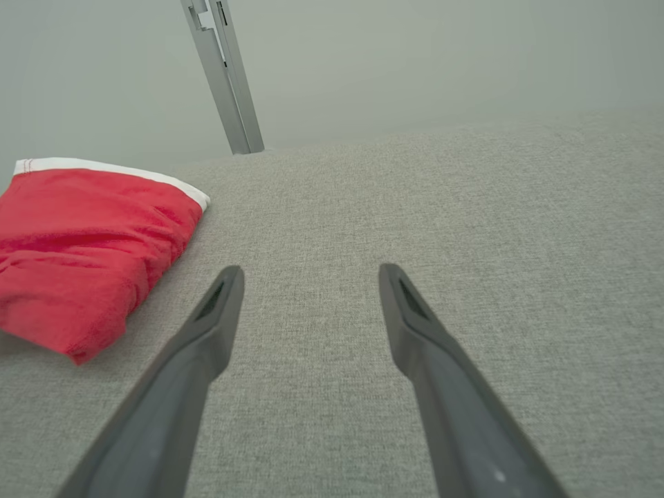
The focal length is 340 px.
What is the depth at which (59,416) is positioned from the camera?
0.16 m

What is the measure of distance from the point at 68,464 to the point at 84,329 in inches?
2.47

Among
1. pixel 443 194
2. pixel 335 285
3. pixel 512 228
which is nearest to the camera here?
pixel 335 285

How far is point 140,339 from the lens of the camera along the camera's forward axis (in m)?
0.19

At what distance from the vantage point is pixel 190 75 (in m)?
0.61

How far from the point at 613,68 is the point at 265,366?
2.474 ft

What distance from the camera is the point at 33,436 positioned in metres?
0.15

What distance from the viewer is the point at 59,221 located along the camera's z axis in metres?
0.20

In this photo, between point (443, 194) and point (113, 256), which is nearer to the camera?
point (113, 256)

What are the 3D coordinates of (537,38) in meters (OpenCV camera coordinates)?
(0.333, -0.342, 0.571)

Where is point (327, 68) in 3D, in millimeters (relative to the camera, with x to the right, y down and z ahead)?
(-8, -321, 603)

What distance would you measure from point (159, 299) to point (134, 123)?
2.030 ft

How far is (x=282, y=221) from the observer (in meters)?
0.26

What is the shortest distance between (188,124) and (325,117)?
280mm

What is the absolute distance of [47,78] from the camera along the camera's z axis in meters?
0.60

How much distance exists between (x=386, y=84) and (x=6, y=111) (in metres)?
0.79

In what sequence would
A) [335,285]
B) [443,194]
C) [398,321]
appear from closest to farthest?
[398,321] < [335,285] < [443,194]

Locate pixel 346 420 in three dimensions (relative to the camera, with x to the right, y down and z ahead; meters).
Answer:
(0.006, 0.074, 0.148)

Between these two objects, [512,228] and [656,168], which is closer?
[512,228]

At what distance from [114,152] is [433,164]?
711 millimetres

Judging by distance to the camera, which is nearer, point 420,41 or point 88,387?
point 88,387

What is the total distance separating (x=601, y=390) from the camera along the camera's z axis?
14.9 cm

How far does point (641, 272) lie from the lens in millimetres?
192
